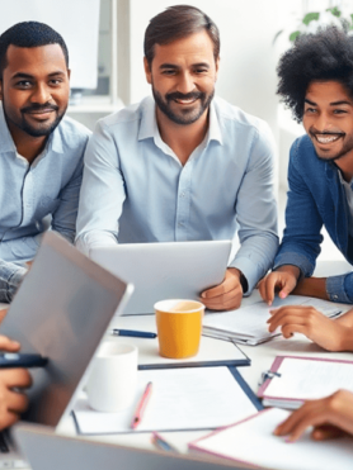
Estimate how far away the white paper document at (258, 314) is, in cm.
167.6
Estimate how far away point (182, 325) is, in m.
1.456
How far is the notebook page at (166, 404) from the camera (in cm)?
126.2
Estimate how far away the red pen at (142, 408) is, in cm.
123.3
